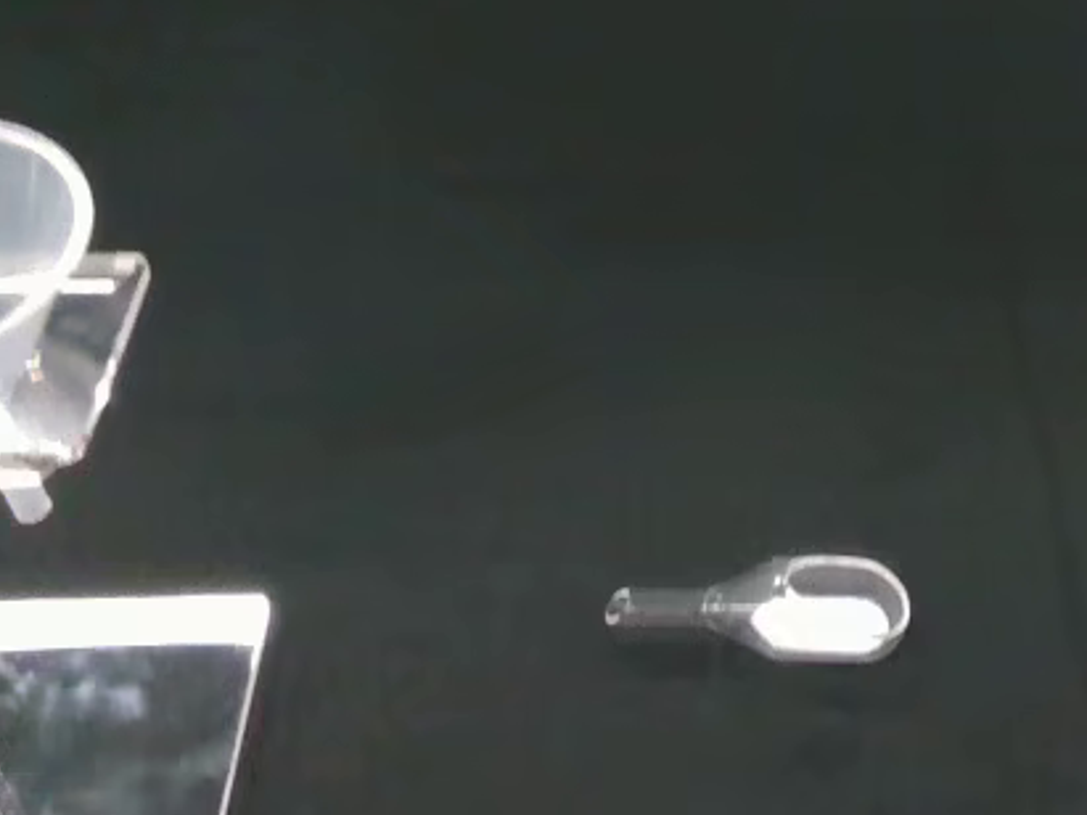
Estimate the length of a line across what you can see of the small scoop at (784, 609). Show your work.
True size: about 10.6 cm
Endpoints: (606, 609), (908, 609)
Size in the image = 908 - 606 = 302 px
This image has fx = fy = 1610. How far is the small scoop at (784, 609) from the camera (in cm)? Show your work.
Distance = focal length * true size / size in the image = 1610 * 10.6 / 302 = 56.5 cm
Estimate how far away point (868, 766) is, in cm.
53.2
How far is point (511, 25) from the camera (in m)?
0.852
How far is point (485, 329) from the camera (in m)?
0.681
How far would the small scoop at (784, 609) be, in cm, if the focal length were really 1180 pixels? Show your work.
Distance = focal length * true size / size in the image = 1180 * 10.6 / 302 = 41.4 cm
